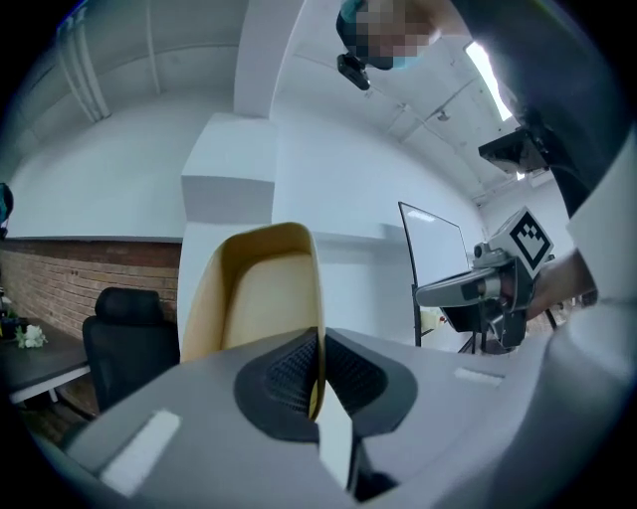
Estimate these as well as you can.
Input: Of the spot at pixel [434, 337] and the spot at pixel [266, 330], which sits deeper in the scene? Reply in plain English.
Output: For the spot at pixel [434, 337] versus the spot at pixel [266, 330], the deeper object is the spot at pixel [434, 337].
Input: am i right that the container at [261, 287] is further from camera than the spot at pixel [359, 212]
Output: no
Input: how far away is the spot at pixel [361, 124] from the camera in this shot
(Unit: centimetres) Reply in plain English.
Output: The estimated depth of the spot at pixel [361, 124] from the camera is 136 cm.
